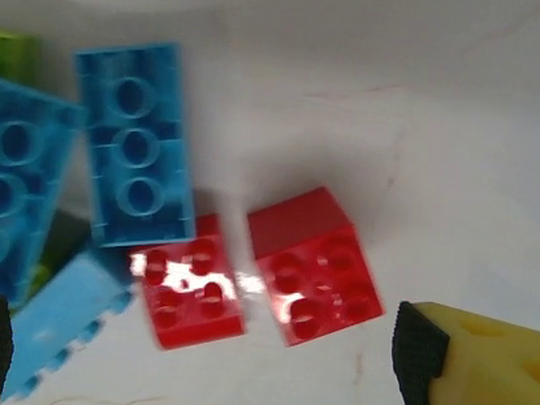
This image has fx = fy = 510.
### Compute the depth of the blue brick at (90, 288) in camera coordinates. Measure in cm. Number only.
16.2

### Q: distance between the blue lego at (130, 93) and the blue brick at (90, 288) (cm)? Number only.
6.3

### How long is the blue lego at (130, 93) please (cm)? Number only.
6.3

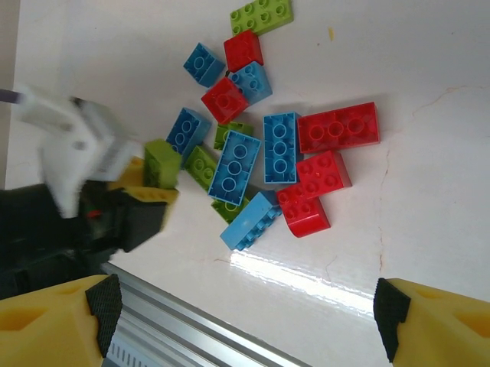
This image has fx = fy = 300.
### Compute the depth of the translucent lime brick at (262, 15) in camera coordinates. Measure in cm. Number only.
29.5

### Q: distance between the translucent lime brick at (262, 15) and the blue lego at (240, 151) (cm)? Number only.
13.8

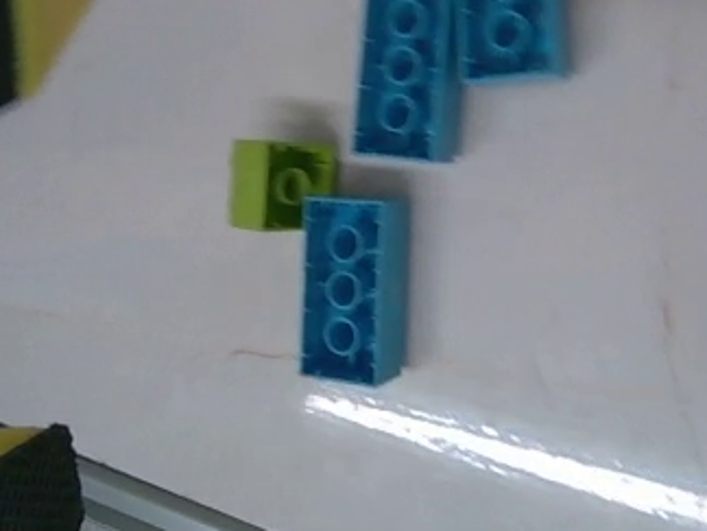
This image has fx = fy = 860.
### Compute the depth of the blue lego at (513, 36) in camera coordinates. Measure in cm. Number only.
27.7

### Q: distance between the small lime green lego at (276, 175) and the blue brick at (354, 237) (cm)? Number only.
3.5

